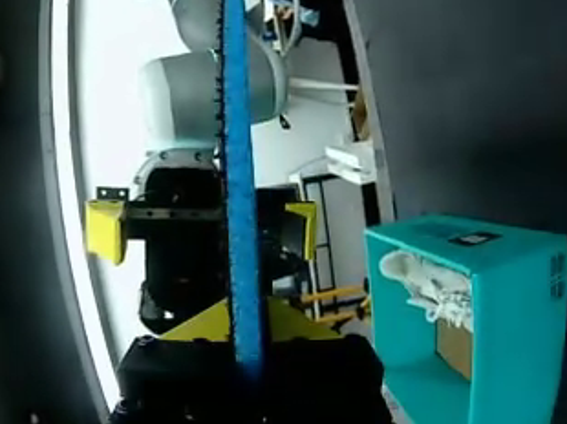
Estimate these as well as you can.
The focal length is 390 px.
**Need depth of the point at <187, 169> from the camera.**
282 mm.

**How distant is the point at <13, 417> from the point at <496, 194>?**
3588 mm.

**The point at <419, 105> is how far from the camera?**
664 mm.

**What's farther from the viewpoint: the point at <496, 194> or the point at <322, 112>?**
The point at <322, 112>.

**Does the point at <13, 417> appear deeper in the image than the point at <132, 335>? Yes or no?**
No.

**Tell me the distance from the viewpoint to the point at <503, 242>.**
399 mm.

